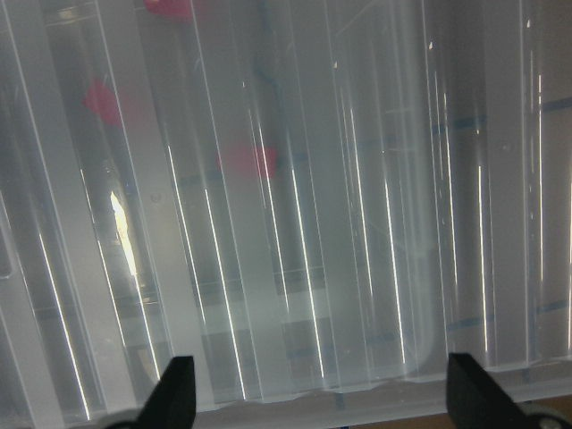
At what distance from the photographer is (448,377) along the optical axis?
0.145 metres

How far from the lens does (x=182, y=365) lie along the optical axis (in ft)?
0.446

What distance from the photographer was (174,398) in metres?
0.121

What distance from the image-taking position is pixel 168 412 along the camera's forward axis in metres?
0.114
